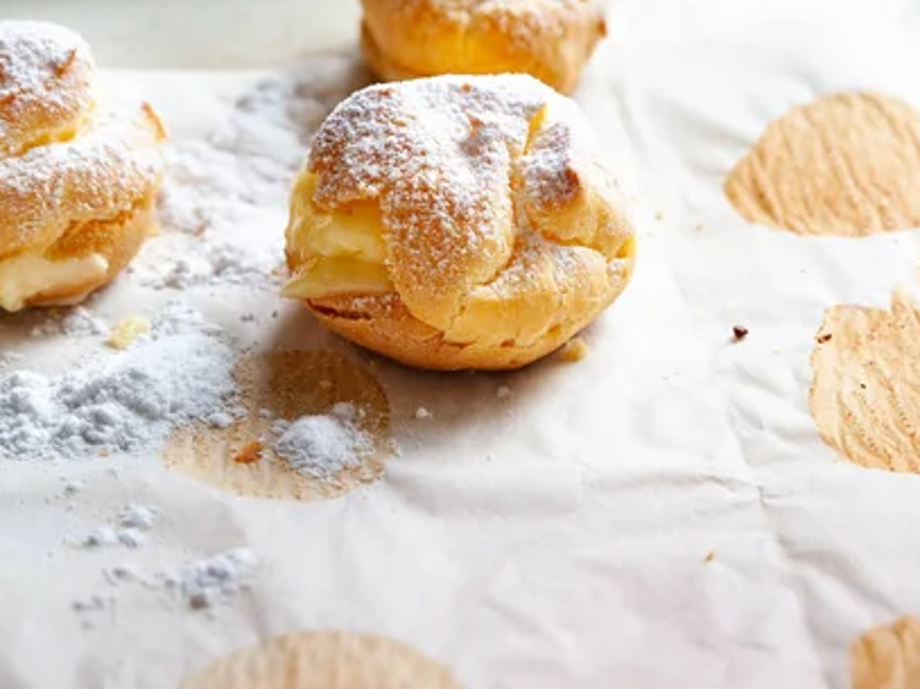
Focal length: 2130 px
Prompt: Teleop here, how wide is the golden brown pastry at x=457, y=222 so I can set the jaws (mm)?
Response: Somewhere near 62 mm.

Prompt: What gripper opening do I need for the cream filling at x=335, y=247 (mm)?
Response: Roughly 25 mm.

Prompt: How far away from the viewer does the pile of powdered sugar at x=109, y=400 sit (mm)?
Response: 386 mm from the camera.

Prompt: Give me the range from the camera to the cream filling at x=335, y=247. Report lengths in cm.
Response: Approximately 39 cm.

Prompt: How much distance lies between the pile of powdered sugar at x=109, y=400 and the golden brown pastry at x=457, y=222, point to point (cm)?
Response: Just about 7 cm.

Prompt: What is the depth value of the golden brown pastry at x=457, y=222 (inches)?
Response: 15 in, roughly.

